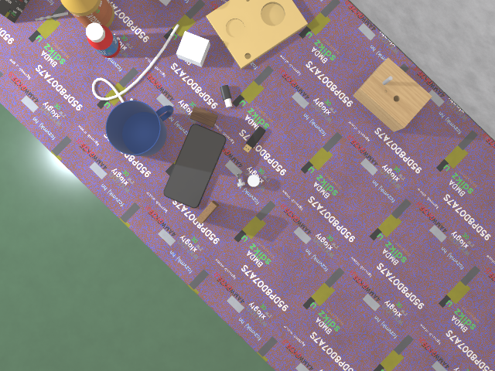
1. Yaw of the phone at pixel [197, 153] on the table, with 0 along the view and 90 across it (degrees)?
23 degrees
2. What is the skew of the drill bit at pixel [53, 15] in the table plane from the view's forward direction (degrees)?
78 degrees
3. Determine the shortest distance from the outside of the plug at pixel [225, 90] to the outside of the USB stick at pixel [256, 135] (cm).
6 centimetres
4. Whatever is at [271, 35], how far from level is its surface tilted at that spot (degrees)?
0 degrees
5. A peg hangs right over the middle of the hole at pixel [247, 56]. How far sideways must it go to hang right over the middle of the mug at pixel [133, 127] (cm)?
24 centimetres
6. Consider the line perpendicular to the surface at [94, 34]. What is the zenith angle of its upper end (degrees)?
0 degrees
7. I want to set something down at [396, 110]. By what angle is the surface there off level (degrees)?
0 degrees
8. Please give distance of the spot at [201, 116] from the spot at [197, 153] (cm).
7 centimetres
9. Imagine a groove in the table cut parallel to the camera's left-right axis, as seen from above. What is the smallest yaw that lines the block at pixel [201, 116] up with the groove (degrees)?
22 degrees
